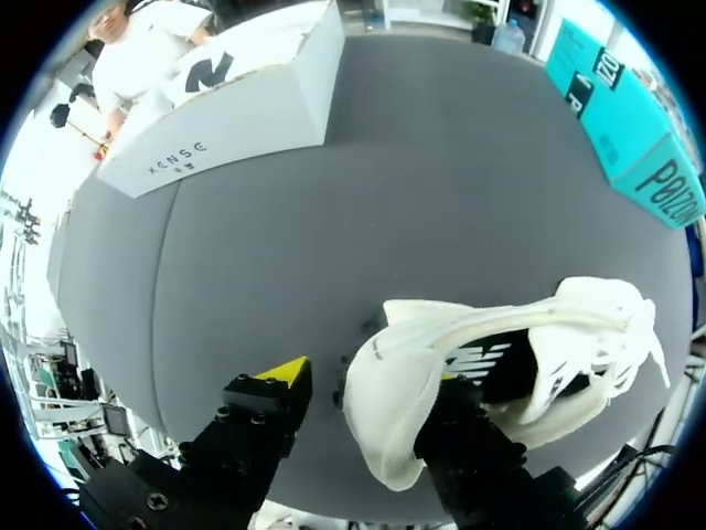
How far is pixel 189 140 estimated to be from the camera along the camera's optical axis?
0.176 meters

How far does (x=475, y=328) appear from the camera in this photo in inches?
2.91

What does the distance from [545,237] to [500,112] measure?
16.1cm

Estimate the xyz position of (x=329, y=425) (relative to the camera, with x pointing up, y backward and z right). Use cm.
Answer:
(-12.7, -16.0, -2.0)

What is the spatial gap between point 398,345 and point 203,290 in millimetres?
205

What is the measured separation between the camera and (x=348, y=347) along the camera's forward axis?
17.0 cm

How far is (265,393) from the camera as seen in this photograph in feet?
0.242

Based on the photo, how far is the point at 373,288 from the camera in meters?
0.175

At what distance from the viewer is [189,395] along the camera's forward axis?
18.3 centimetres

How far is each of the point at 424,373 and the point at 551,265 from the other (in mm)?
182

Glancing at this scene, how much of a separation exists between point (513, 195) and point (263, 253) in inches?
9.21

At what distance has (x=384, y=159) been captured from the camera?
19.3 cm

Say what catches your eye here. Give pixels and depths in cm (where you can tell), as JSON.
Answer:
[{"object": "heel wall", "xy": [381, 410]}, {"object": "white box", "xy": [233, 110], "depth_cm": 15.0}]

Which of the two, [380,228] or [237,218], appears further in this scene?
[237,218]

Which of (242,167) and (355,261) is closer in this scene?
(355,261)

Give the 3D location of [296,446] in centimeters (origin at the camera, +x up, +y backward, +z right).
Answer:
(-15.7, -16.0, -5.2)

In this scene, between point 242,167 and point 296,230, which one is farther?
point 242,167

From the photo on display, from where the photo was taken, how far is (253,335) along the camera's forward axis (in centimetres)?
18.3
